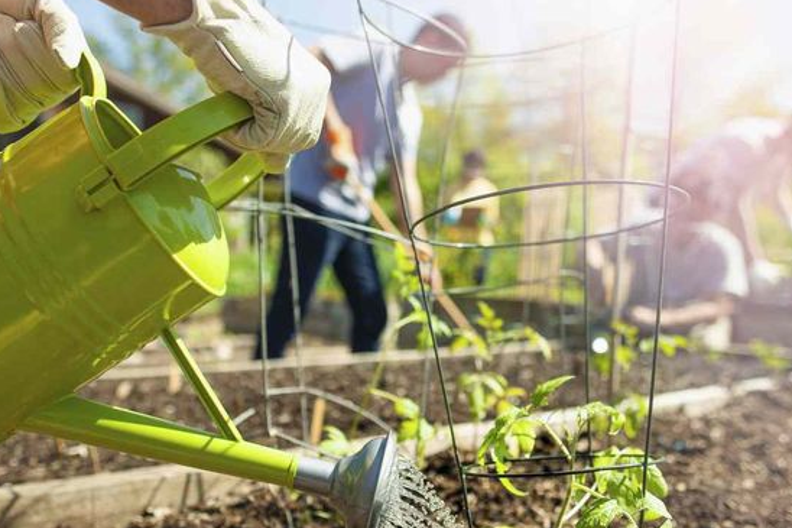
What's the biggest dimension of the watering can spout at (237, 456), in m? ~0.253 metres
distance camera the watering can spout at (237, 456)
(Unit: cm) ~56.3 centimetres
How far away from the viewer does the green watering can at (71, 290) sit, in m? ~0.518 metres
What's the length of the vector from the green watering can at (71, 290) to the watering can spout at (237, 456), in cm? ~15.7 centimetres
